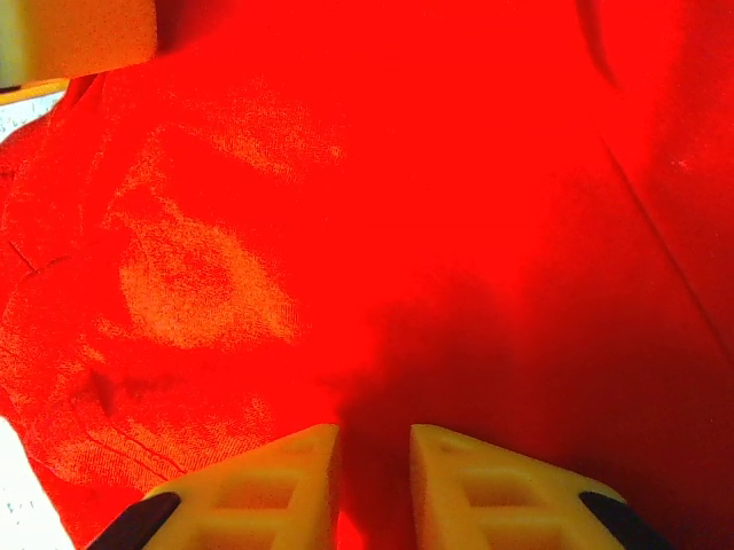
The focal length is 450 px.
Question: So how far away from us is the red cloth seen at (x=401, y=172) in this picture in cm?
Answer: 9

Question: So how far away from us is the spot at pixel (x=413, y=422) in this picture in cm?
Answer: 9

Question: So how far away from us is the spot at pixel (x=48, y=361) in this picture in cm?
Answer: 13

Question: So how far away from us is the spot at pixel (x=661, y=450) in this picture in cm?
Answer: 7

